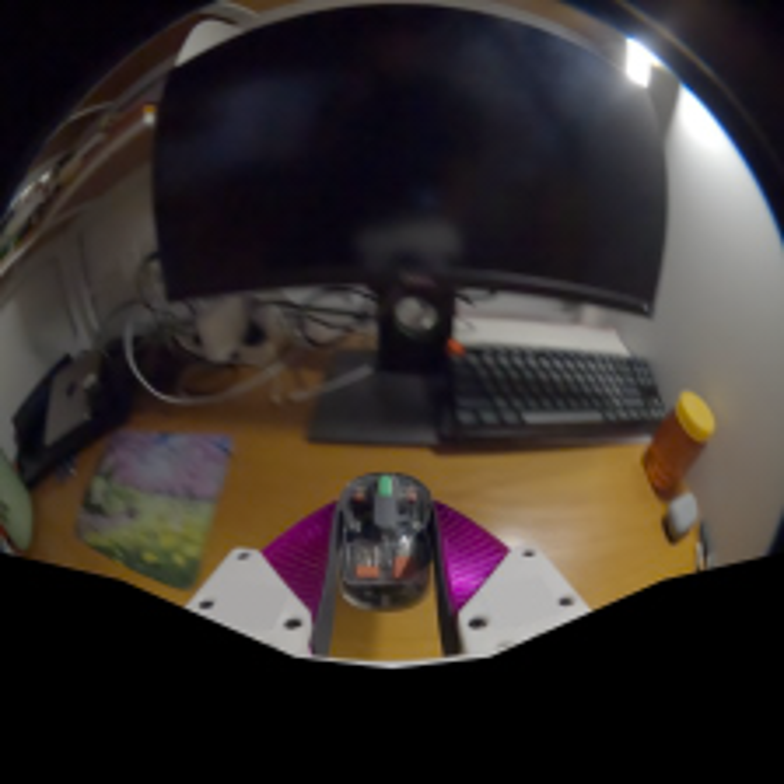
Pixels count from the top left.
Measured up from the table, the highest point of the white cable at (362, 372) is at 1.6 cm.
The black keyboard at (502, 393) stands 7.2 cm high.
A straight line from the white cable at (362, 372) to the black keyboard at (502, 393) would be 19.8 cm long.
